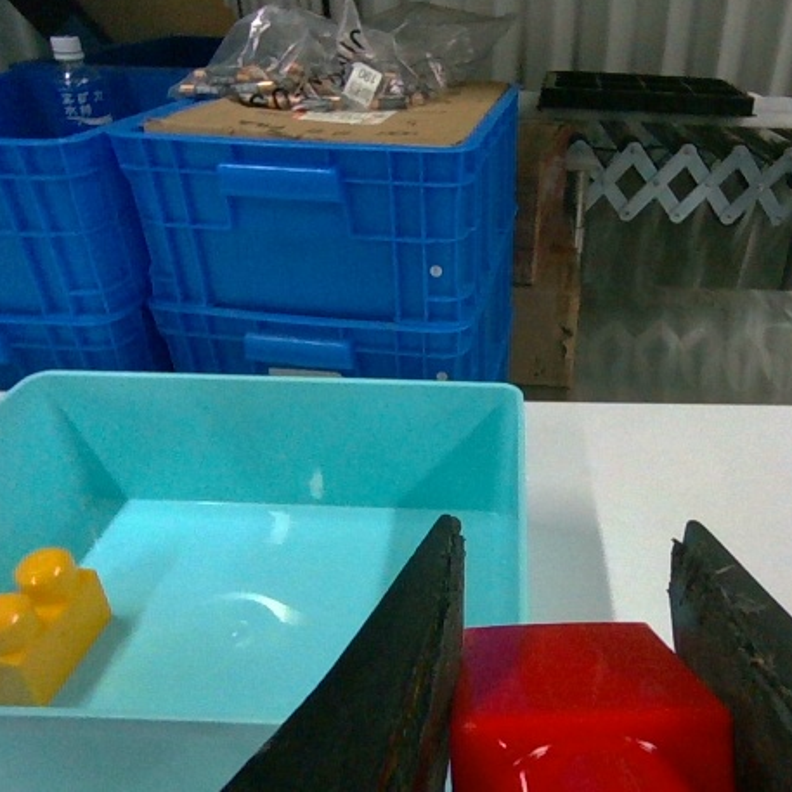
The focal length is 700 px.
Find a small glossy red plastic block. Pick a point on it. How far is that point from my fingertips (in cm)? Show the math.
Where the fingertips would meet: pixel (555, 550), depth ≈ 10.1 cm
Small glossy red plastic block: pixel (586, 709), depth ≈ 7.6 cm
Forward = object depth − fingertip depth = 7.6 − 10.1 = -2.5 cm
Right of the fingertips ≈ 0.1 cm
Down from the fingertips ≈ 1.2 cm
Distance = √(forward² + right² + down²) = √((-2.5)² + 0.1² + 1.2²) = 2.8 cm
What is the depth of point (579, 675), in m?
0.083
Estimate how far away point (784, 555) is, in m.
0.469
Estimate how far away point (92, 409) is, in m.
0.450
